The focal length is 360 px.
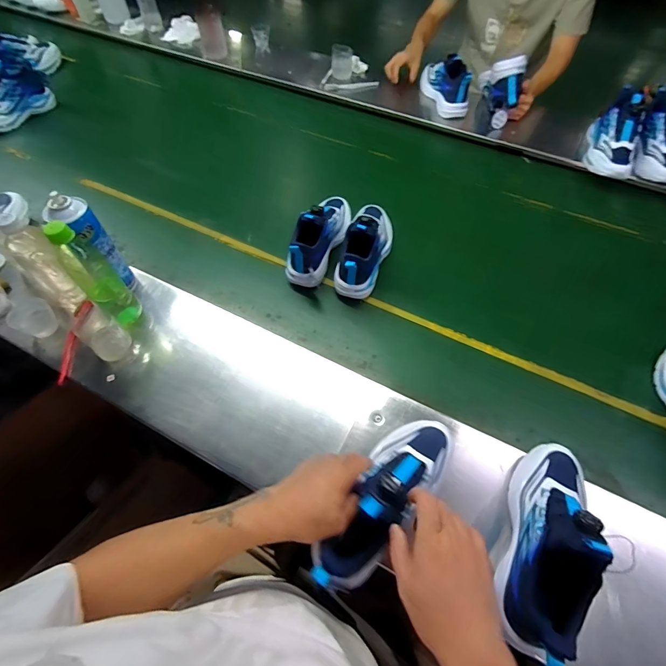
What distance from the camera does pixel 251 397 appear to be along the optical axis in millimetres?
595

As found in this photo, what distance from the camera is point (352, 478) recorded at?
43.0cm

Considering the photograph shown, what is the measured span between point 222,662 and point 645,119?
1.271 metres

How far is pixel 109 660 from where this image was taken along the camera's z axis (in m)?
0.237

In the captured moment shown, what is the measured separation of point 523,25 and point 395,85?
468 millimetres

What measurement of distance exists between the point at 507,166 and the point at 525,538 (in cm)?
96.7

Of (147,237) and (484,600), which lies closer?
(484,600)

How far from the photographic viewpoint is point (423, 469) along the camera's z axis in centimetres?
46.6

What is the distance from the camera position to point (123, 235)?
0.859m

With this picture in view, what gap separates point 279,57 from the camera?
1.232 metres

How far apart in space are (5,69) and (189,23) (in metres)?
0.591

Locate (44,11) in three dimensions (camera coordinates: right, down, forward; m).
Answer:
(-1.075, -1.200, 1.360)

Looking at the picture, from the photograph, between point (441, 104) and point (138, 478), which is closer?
point (138, 478)

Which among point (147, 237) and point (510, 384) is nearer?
point (510, 384)

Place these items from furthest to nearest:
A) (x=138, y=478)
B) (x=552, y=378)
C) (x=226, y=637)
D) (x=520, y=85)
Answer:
(x=520, y=85) → (x=138, y=478) → (x=552, y=378) → (x=226, y=637)

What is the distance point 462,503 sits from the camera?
532mm

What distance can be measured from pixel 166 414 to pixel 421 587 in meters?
0.438

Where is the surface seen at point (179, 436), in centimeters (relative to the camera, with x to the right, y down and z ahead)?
(-23.9, 16.1, 56.7)

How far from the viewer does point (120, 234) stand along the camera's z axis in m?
0.862

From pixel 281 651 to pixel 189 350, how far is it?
0.462m

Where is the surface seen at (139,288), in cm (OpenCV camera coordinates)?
(-38.2, -8.9, 72.0)

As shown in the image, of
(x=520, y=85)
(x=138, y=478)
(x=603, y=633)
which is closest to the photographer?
(x=603, y=633)

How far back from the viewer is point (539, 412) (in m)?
0.601
